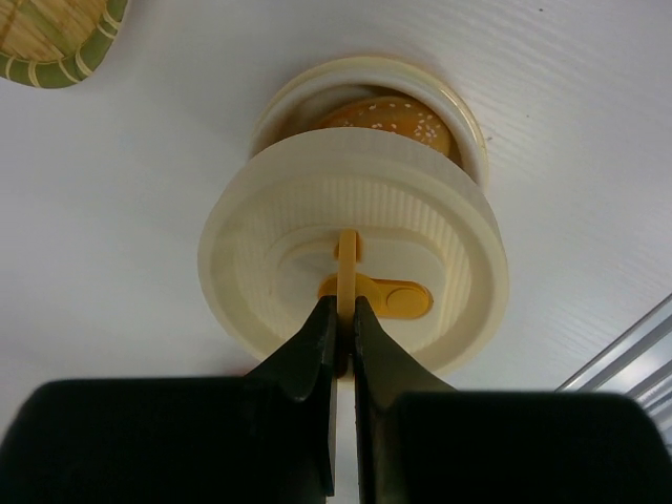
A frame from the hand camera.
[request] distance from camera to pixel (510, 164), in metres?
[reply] 0.226 metres
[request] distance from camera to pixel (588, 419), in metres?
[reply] 0.031 metres
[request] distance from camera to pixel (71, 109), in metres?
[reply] 0.242 metres
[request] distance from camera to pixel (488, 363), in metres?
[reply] 0.305 metres
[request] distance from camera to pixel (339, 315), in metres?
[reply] 0.124 metres
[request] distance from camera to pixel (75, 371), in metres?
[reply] 0.373 metres
